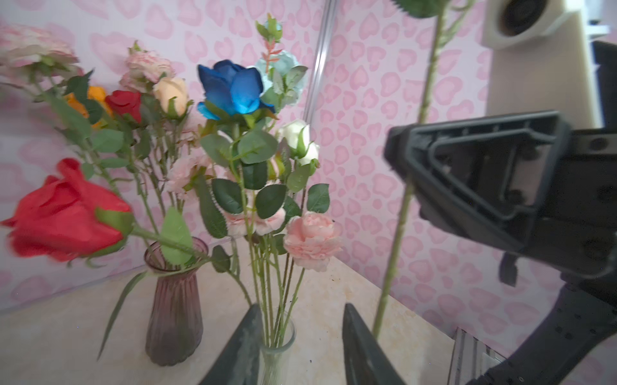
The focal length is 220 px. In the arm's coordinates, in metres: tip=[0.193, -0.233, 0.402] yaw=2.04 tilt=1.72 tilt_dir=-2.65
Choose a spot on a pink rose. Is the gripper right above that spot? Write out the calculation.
Pink rose: pixel (311, 241)
Spot straight below the gripper: below the image
Error right in the image ~ 0.027 m
Error up in the image ~ 0.151 m
Image right, in the arm's axes = (cos(yaw), sin(yaw)) = (cos(2.04), sin(2.04)) = (-0.452, 0.892)
Image up, in the arm's axes = (-sin(yaw), cos(yaw)) = (-0.892, -0.452)
Move = error right * image right + error up * image up = 0.027 * (-0.452, 0.892) + 0.151 * (-0.892, -0.452) = (-0.147, -0.044) m
New position = tip + move = (0.193, -0.233) + (-0.147, -0.044) = (0.046, -0.277) m
Length of the move = sqrt((-0.147)**2 + (-0.044)**2) = 0.153 m
Lined up (within 0.02 m)? 0.153 >= 0.02, so no
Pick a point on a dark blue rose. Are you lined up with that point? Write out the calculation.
Dark blue rose: pixel (232, 83)
Spot straight below the gripper: below the image
Error right in the image ~ -0.075 m
Error up in the image ~ 0.129 m
Image right, in the arm's axes = (cos(yaw), sin(yaw)) = (cos(2.04), sin(2.04)) = (-0.452, 0.892)
Image up, in the arm's axes = (-sin(yaw), cos(yaw)) = (-0.892, -0.452)
Move = error right * image right + error up * image up = -0.075 * (-0.452, 0.892) + 0.129 * (-0.892, -0.452) = (-0.081, -0.125) m
New position = tip + move = (0.193, -0.233) + (-0.081, -0.125) = (0.112, -0.358) m
Length of the move = sqrt((-0.081)**2 + (-0.125)**2) = 0.149 m
Lined up (within 0.02 m)? 0.149 >= 0.02, so no
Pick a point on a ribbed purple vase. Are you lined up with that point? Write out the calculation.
Ribbed purple vase: pixel (176, 325)
Spot straight below the gripper: below the image
Error right in the image ~ -0.161 m
Error up in the image ~ 0.234 m
Image right, in the arm's axes = (cos(yaw), sin(yaw)) = (cos(2.04), sin(2.04)) = (-0.452, 0.892)
Image up, in the arm's axes = (-sin(yaw), cos(yaw)) = (-0.892, -0.452)
Move = error right * image right + error up * image up = -0.161 * (-0.452, 0.892) + 0.234 * (-0.892, -0.452) = (-0.136, -0.249) m
New position = tip + move = (0.193, -0.233) + (-0.136, -0.249) = (0.057, -0.482) m
Length of the move = sqrt((-0.136)**2 + (-0.249)**2) = 0.284 m
Lined up (within 0.02 m)? 0.284 >= 0.02, so no
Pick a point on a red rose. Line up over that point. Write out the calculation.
Red rose: pixel (123, 100)
Spot straight below the gripper: below the image
Error right in the image ~ -0.301 m
Error up in the image ~ 0.314 m
Image right, in the arm's axes = (cos(yaw), sin(yaw)) = (cos(2.04), sin(2.04)) = (-0.452, 0.892)
Image up, in the arm's axes = (-sin(yaw), cos(yaw)) = (-0.892, -0.452)
Move = error right * image right + error up * image up = -0.301 * (-0.452, 0.892) + 0.314 * (-0.892, -0.452) = (-0.144, -0.410) m
New position = tip + move = (0.193, -0.233) + (-0.144, -0.410) = (0.049, -0.643) m
Length of the move = sqrt((-0.144)**2 + (-0.410)**2) = 0.435 m
Lined up before the move (within 0.02 m)? 0.435 >= 0.02, so no
